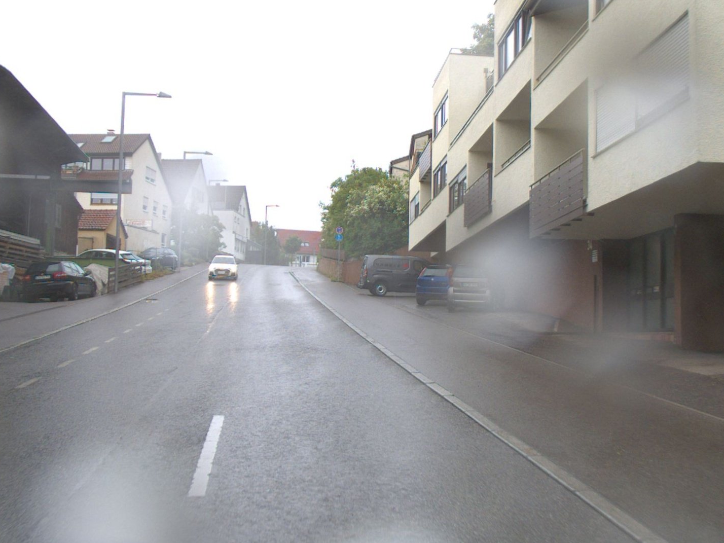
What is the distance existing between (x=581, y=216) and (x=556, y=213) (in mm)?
3714

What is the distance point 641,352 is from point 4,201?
41.4 metres

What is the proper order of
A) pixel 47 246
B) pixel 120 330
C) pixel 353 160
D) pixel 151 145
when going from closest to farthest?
pixel 120 330 → pixel 47 246 → pixel 353 160 → pixel 151 145

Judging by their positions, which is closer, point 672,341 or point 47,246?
point 672,341

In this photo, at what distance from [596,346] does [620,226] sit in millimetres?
3144

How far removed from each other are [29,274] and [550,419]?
31.1 m

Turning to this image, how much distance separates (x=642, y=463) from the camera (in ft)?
21.2

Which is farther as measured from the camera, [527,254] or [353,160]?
[353,160]

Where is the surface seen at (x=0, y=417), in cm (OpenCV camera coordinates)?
(-383, 146, 877)

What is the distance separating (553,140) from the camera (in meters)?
20.5

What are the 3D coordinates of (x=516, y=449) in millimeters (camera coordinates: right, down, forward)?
(1332, 1464, 7025)

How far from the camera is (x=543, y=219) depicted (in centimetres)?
2018

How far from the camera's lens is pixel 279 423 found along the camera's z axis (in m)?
8.21

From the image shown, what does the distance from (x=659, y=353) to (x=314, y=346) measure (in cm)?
647

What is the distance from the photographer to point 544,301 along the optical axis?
2555 cm

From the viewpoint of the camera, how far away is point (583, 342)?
1704 centimetres

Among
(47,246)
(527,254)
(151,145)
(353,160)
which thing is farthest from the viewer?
(151,145)

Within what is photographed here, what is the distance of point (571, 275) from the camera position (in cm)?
2295

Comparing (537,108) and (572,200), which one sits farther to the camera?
(537,108)

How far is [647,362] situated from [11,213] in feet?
139

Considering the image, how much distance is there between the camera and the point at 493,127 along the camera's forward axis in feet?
84.3

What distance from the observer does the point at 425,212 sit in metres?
40.6

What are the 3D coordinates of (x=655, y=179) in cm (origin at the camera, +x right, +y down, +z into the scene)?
(476, -142, 1312)
